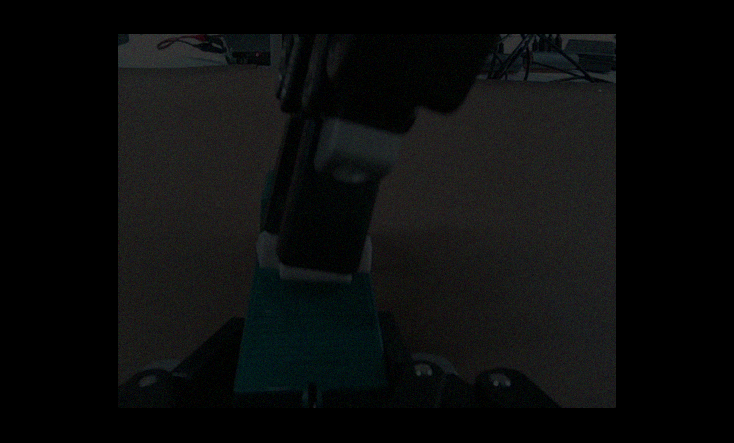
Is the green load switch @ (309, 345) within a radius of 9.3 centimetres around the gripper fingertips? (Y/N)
Y
